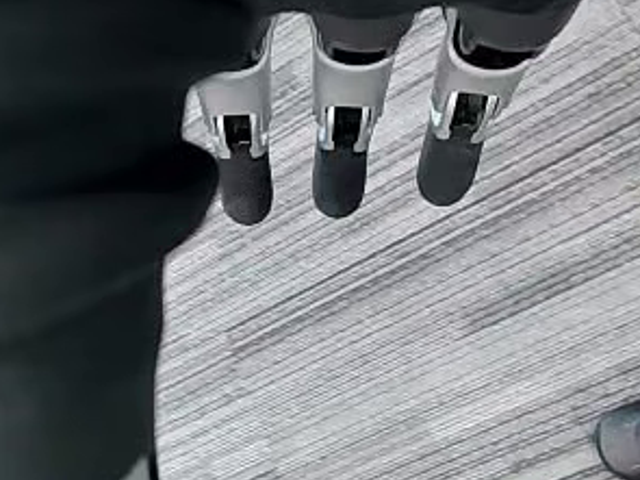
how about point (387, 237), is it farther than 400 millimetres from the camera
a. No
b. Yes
b.
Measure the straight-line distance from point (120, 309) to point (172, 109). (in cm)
2.0 centimetres.
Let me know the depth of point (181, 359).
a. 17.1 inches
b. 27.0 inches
b.
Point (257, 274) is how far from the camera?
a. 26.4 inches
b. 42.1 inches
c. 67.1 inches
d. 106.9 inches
a.
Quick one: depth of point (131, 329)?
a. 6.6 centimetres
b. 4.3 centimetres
a.
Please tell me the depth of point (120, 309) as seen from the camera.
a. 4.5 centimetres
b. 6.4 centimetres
b.
